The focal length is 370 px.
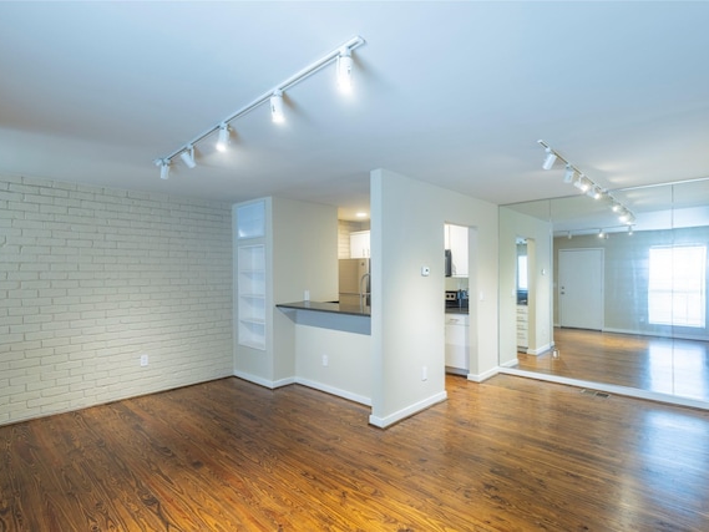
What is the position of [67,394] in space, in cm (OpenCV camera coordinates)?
(-304, 136, 394)

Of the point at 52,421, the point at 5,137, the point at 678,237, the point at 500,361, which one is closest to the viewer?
the point at 5,137

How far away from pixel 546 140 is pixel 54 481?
169 inches

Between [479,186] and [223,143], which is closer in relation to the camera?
[223,143]

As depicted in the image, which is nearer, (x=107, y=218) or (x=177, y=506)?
(x=177, y=506)

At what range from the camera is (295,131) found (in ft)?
8.38

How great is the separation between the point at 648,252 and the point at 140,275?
20.3 ft

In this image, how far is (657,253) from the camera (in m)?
4.57

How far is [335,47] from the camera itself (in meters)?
1.59

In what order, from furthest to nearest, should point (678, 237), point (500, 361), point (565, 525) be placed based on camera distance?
point (500, 361) > point (678, 237) > point (565, 525)

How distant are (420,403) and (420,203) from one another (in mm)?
2083

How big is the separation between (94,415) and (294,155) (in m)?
3.41

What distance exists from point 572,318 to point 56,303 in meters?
7.15

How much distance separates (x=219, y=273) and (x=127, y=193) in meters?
1.48

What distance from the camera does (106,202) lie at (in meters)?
4.23

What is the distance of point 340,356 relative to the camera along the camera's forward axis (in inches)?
174

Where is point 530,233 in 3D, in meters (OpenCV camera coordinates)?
(2.61, -0.48, 5.60)

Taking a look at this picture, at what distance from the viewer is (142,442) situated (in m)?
3.23

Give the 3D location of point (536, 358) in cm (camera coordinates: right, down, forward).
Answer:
(279, 142, 580)

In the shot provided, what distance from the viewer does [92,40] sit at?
1532mm

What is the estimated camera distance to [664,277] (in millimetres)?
4545

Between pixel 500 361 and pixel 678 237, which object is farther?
pixel 500 361

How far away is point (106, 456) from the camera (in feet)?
9.82
